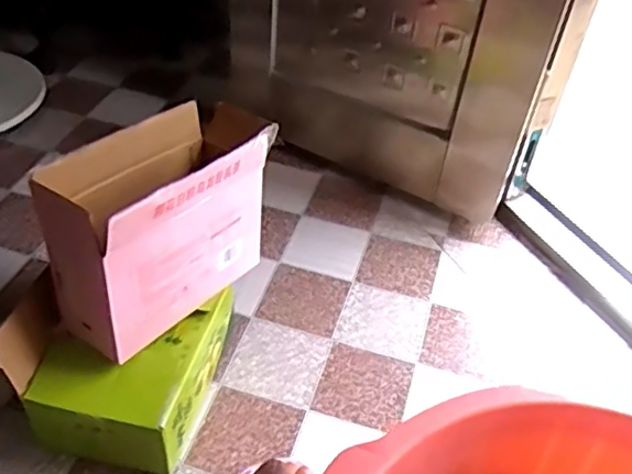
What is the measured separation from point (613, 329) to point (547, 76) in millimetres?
444

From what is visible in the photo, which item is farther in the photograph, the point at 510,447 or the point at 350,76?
the point at 350,76

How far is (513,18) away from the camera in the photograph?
1.026 meters

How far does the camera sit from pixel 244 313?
110.4cm

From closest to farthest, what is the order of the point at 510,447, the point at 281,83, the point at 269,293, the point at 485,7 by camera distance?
the point at 510,447 → the point at 485,7 → the point at 269,293 → the point at 281,83

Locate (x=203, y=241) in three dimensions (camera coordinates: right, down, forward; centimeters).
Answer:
(-14.8, 0.6, 87.8)

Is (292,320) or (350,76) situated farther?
(350,76)

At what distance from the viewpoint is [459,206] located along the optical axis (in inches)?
50.37

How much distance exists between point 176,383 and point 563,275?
740 mm

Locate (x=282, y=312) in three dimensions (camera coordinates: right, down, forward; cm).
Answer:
(-5.6, 12.7, 111.7)

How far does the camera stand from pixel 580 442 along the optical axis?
49.9cm

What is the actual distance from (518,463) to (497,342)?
60.8 centimetres

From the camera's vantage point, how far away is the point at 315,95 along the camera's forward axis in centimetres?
133.7

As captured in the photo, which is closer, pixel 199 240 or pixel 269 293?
pixel 199 240

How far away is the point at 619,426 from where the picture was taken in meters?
0.483

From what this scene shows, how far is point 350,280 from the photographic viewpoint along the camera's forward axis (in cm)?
118.2

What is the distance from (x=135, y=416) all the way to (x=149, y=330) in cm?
11.1

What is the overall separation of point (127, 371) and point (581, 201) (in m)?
0.886

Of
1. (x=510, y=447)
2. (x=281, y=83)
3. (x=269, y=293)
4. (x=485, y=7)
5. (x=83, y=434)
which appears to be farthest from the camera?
(x=281, y=83)

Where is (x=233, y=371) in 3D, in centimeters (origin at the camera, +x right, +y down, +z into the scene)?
(-12.6, 20.6, 102.8)

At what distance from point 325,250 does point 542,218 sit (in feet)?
1.413

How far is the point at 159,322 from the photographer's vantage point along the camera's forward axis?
0.884 meters

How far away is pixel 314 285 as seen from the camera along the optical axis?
116.6cm
